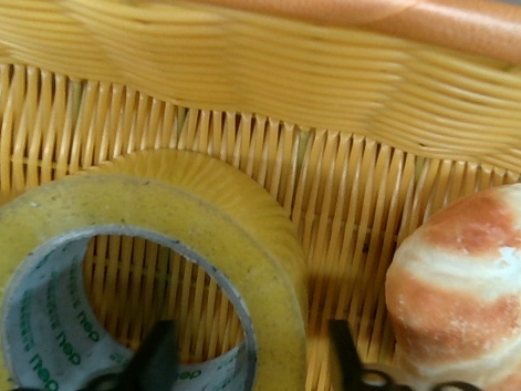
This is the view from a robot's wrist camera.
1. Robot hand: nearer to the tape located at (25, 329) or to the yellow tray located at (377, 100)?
The tape
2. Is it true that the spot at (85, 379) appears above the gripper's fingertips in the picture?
No
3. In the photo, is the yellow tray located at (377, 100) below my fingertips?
No
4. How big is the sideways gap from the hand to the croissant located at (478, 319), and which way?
Right: 68 millimeters
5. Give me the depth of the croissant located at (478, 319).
~124 millimeters
